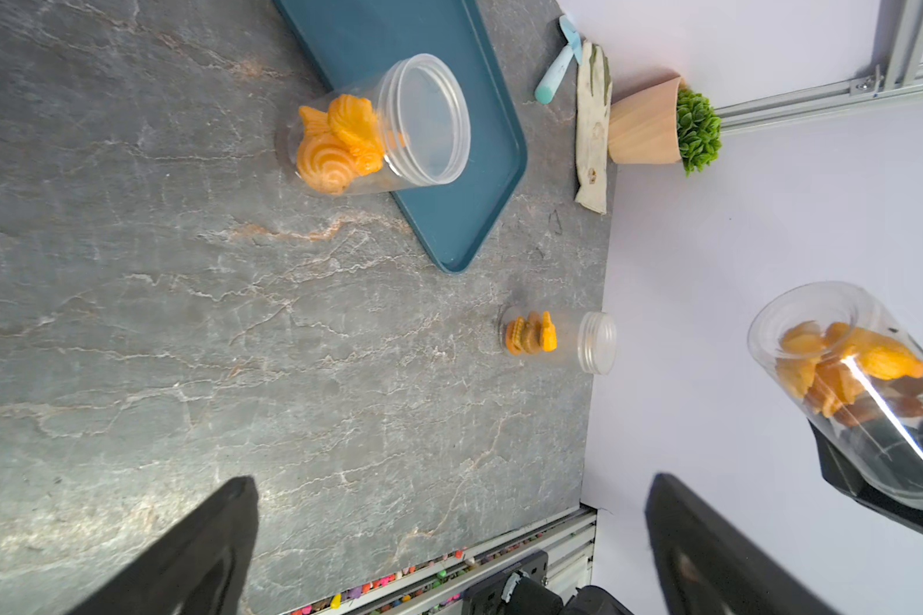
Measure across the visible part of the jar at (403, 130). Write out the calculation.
True size ~ 12.2 cm
Edges: (297, 178), (466, 103)
Apparent size = sqrt((466 - 297)**2 + (178 - 103)**2) = 185 px
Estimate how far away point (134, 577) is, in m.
0.065
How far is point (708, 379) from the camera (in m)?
0.673
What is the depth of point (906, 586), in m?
0.497
